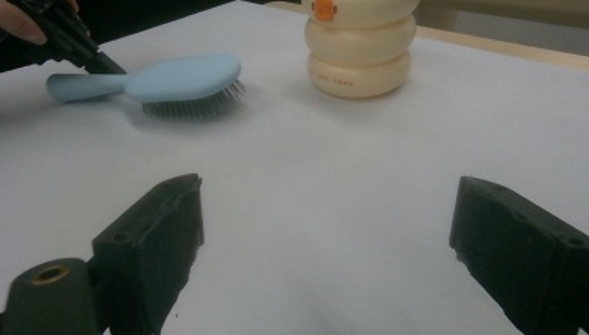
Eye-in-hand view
| more distant: point 51,258 or point 532,151 | point 532,151 |
| more distant: point 329,160 or point 18,103 | point 18,103 |
| more distant: point 238,116 or point 252,279 | point 238,116 |
| estimated depth of point 437,288 (millimetres) | 166 |
| measured distance point 437,288 to point 18,103 (millimetres) | 456 |
| Euclidean distance point 51,258 to point 252,279 (millimetres) | 128 |
| point 532,151 / point 329,160 distance (millimetres) | 149 |
